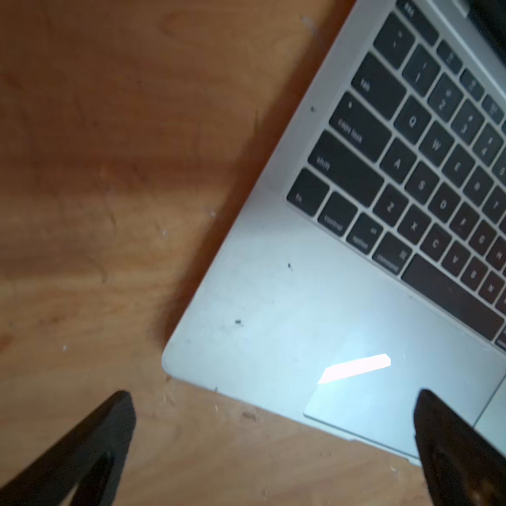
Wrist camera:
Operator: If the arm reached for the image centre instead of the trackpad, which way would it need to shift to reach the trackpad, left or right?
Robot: Right
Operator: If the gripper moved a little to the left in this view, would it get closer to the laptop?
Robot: No
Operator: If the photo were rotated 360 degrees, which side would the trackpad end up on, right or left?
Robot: Right
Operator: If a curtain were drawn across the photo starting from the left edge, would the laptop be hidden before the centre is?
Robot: No
